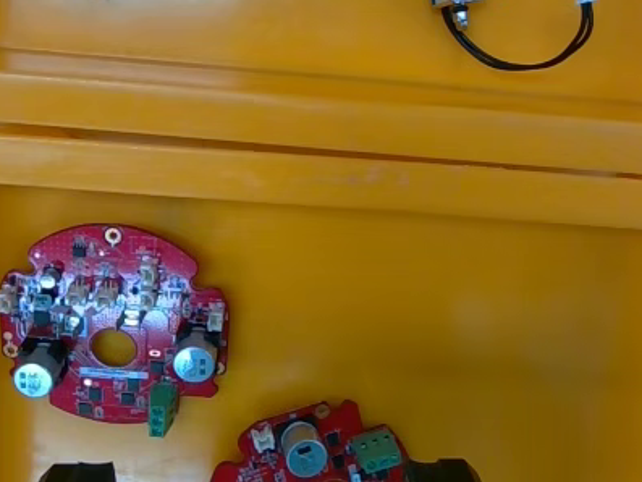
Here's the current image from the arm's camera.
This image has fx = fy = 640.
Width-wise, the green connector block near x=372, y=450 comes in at 1.7 centimetres.
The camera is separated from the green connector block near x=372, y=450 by 25.9 centimetres.
